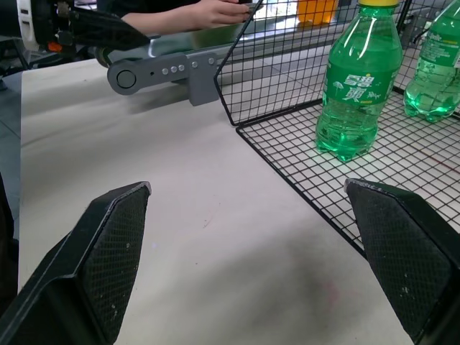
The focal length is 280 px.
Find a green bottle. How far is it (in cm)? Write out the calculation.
Position in the image: (364, 62)
Endpoints: (328, 66), (391, 88)
Size in pixels = √((391 - 328)² + (88 - 66)²) = 67 px
True size ≈ 5.8 cm
Distance from the camera = focal length · true size / size in pixels = 280 · 5.8 / 67 = 24.2 cm
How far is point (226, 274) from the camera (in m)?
0.199
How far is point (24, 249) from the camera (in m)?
0.222
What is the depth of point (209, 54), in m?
0.369
